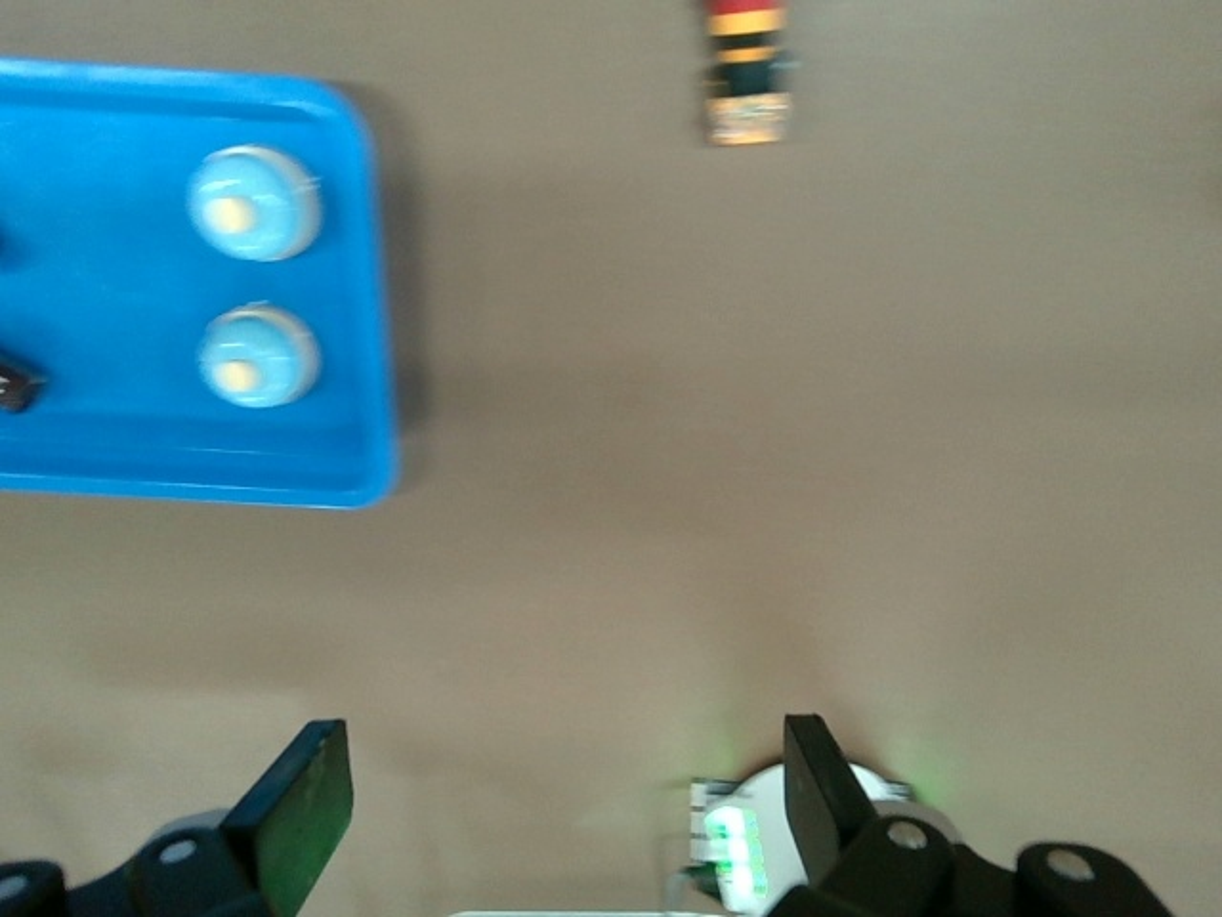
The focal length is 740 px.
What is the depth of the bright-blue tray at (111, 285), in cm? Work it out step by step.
True span: about 26.3 cm
Edges: (198, 73), (198, 497)
Apparent span = 497 - 73 = 424 px
Depth = focal length * true span / apparent span = 740 * 26.3 / 424 = 45.9 cm
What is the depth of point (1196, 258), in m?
0.442
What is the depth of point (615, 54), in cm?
40.0
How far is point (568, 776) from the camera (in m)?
0.659
